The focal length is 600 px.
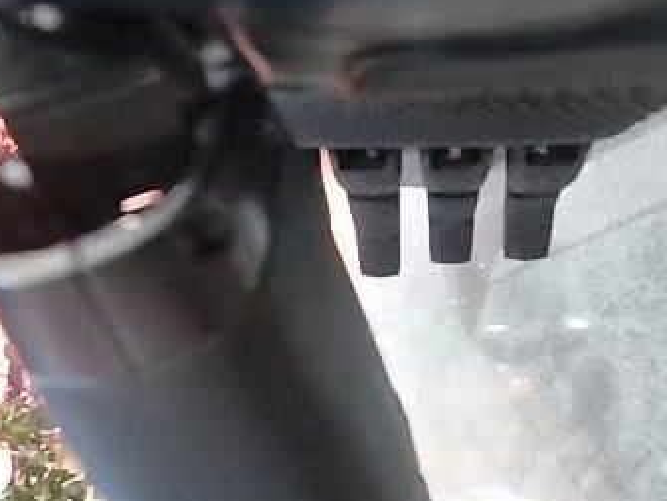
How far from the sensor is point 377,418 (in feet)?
0.240

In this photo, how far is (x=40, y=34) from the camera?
0.050 metres

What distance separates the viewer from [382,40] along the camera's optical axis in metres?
0.051

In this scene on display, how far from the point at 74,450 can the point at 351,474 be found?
0.096ft

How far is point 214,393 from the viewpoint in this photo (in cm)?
5.6

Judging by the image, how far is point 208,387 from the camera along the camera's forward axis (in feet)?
0.182

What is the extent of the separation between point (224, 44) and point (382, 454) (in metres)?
0.050

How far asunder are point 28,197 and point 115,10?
0.056 feet

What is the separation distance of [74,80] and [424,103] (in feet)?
0.098

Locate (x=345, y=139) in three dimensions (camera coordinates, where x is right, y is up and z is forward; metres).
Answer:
(0.001, 0.012, 0.065)

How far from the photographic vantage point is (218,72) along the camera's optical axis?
5.4 cm

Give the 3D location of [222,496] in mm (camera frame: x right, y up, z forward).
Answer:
(-12, -25, 61)

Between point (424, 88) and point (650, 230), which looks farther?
point (650, 230)

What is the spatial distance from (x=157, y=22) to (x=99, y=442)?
0.038 m

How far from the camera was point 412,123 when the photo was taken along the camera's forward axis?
6.2cm

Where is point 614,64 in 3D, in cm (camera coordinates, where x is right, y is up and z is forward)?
(2.4, 1.6, 5.2)

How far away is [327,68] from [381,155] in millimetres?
61

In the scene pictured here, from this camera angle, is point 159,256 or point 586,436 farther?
point 586,436

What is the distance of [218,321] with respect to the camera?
54 mm

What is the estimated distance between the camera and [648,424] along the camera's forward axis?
0.259 m

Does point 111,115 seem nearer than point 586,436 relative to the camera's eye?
Yes
